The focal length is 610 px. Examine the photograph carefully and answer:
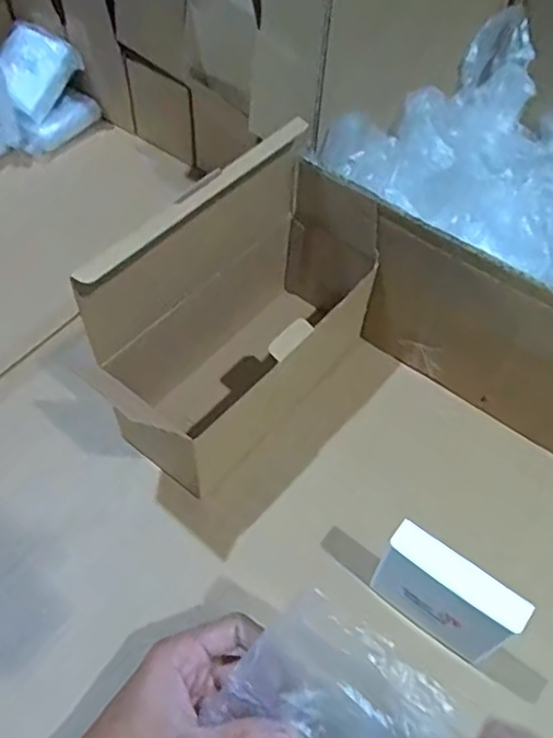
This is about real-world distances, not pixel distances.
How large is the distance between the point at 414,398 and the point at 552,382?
10.9 cm

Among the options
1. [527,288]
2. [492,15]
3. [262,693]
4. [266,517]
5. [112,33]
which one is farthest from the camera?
[112,33]

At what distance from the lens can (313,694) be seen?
1.032 feet

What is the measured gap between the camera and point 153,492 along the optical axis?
47.2 centimetres

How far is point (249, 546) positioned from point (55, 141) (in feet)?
1.737

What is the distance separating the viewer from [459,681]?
40.4cm

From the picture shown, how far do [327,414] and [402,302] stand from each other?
0.112m

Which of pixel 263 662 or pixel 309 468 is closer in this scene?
pixel 263 662

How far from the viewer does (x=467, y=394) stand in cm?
52.5

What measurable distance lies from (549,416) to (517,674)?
0.194 metres

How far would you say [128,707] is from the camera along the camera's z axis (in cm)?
32.5

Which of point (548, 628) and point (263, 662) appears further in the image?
point (548, 628)

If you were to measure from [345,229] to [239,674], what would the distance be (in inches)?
13.03

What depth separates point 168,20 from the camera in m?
0.601

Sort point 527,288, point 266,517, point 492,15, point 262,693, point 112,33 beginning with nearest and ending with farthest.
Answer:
point 262,693 → point 527,288 → point 266,517 → point 492,15 → point 112,33

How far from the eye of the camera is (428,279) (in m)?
0.467

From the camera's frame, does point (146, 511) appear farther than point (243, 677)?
Yes

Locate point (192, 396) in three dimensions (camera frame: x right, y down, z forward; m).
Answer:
(-0.072, 0.024, 0.520)

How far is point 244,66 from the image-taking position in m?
0.542

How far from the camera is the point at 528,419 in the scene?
50.3 cm

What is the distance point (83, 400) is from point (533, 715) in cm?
40.2

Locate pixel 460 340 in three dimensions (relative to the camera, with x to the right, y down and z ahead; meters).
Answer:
(0.148, -0.022, 0.495)

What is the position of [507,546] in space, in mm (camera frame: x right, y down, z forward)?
(176, 135, 465)
